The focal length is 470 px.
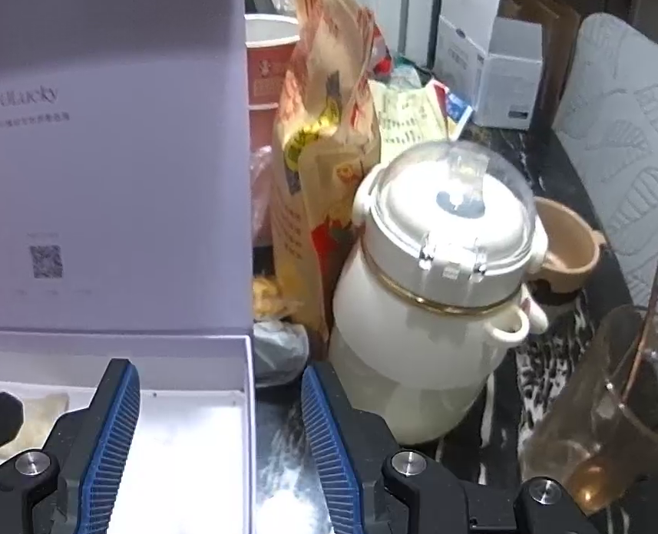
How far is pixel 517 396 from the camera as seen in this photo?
1.006 feet

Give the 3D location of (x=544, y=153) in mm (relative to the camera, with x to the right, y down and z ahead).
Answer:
(298, -146, 581)

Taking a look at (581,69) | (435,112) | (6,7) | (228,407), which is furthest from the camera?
(581,69)

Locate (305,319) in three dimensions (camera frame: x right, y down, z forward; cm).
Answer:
(-1.4, 3.1, 27.6)

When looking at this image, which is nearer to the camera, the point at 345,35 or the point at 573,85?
the point at 345,35

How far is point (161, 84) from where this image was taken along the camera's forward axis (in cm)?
20.1

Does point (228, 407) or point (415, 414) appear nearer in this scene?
point (415, 414)

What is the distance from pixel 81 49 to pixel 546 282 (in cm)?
31.3

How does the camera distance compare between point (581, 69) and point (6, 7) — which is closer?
point (6, 7)

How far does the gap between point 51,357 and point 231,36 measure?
0.694 feet

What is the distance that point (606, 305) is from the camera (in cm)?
38.0

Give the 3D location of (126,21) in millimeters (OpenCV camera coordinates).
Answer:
(-91, -118, 188)

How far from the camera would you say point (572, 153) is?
60.6 cm

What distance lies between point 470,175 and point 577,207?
375mm

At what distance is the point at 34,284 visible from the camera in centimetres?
22.2

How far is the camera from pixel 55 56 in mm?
186

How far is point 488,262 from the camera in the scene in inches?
7.18

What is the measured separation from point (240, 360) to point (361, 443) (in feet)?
0.60

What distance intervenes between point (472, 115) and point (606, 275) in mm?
301

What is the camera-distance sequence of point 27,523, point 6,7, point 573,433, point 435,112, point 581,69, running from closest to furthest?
point 27,523
point 6,7
point 573,433
point 435,112
point 581,69

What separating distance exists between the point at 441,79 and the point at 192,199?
1.991 feet

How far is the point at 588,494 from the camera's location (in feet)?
0.73

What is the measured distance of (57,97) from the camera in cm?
19.3
